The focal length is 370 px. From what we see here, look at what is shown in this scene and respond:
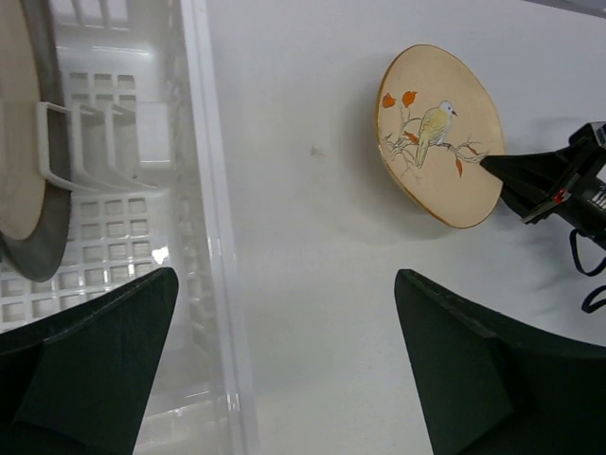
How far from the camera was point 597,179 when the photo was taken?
395 millimetres

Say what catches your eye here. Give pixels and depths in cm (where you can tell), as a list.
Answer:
- dark-rimmed beige plate [24,190]
- held tan plate [440,133]: 40.3 cm
- rack wall [204,190]: 22.3 cm

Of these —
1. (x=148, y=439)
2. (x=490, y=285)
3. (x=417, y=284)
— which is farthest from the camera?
(x=490, y=285)

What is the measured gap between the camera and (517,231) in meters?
0.508

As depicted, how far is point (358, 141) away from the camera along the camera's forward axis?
1.432ft

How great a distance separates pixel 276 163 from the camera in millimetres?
398

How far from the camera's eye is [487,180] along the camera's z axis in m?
0.421

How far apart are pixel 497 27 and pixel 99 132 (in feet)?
1.842

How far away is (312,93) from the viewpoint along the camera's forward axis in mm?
425

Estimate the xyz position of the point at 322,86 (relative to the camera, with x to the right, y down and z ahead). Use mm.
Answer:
(27, -171, 430)

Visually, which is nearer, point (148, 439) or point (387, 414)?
point (148, 439)

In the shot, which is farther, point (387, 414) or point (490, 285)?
point (490, 285)

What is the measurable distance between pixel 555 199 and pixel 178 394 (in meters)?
0.433

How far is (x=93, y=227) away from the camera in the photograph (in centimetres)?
32.1

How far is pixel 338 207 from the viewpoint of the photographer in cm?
41.7

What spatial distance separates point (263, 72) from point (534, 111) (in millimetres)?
420

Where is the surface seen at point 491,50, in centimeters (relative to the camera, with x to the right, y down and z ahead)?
(28.0, -26.5, 53.1)

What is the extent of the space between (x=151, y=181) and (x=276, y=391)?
23.3 cm
